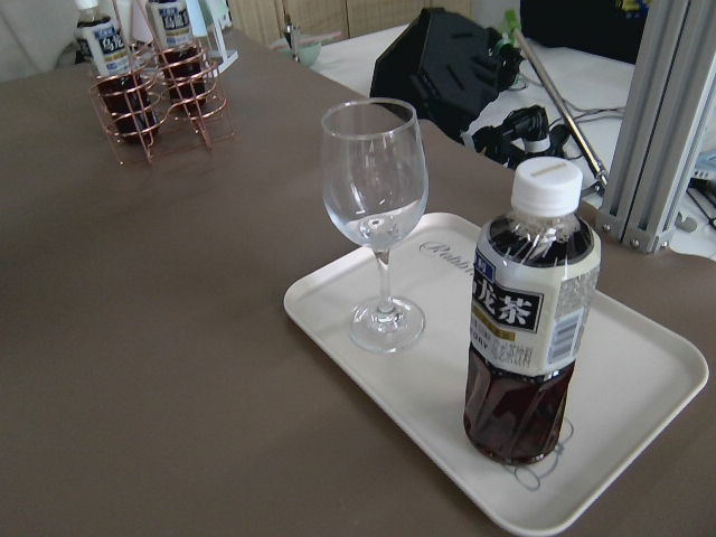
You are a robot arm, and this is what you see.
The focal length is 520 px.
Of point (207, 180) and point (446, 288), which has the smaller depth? Point (446, 288).
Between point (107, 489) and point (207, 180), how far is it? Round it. 49 centimeters.
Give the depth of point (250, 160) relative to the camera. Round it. 81 centimeters.
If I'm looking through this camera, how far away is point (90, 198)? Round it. 74 centimeters.
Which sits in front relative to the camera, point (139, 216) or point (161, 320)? Point (161, 320).
